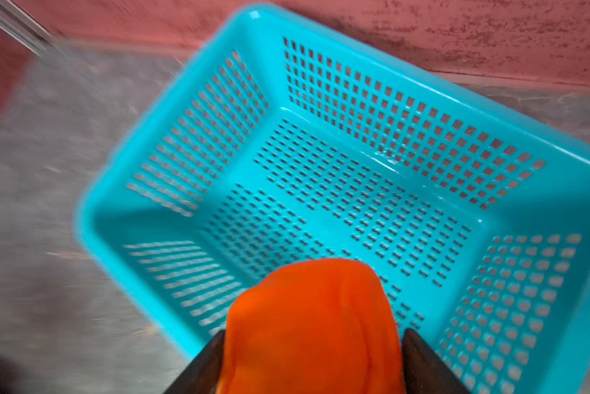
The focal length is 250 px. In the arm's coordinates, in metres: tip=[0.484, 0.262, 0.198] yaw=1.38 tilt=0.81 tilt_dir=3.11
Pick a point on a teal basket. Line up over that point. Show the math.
Teal basket: pixel (305, 149)
Where the gripper would land: (313, 347)
Offset right in the picture: about -0.039 m
Offset up in the picture: about 0.187 m
Picture right, in the arm's axes = (cos(yaw), sin(yaw)) = (cos(1.38), sin(1.38)) = (0.190, 0.982)
Picture up, in the arm's axes = (-sin(yaw), cos(yaw)) = (-0.982, 0.190)
Move = offset right * picture right + offset up * picture up = -0.039 * (0.190, 0.982) + 0.187 * (-0.982, 0.190) = (-0.191, -0.003) m
Goal = tip + move = (0.484, 0.262) + (-0.191, -0.003) = (0.293, 0.259) m
Distance to move = sqrt((-0.191)^2 + (-0.003)^2) = 0.191 m
Already lined up (within 0.02 m)? 0.191 >= 0.02, so no
